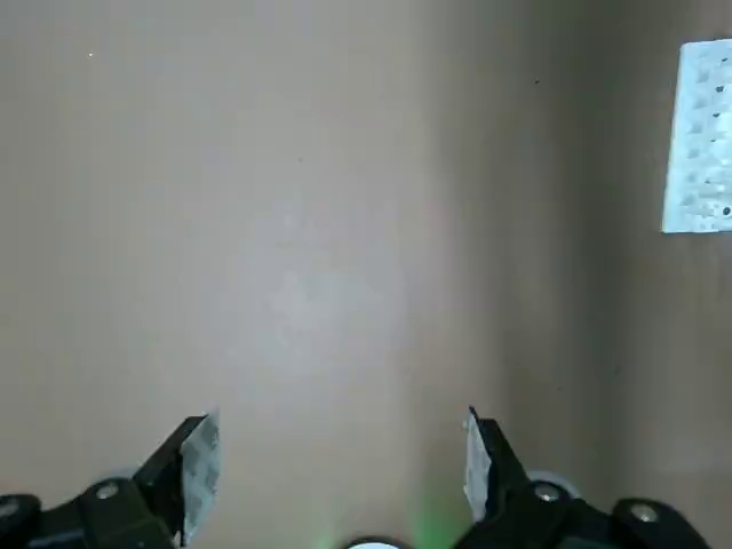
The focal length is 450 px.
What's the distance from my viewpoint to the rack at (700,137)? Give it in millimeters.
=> 527 mm
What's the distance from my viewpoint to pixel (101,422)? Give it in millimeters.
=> 656 mm
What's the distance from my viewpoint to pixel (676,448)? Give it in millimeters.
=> 630 mm
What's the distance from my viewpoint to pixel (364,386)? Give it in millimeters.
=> 626 mm
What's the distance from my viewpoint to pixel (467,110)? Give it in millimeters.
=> 537 mm
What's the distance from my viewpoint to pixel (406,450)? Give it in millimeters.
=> 648 mm
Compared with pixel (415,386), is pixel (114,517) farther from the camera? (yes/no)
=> no
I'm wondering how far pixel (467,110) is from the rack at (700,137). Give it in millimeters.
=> 281 mm
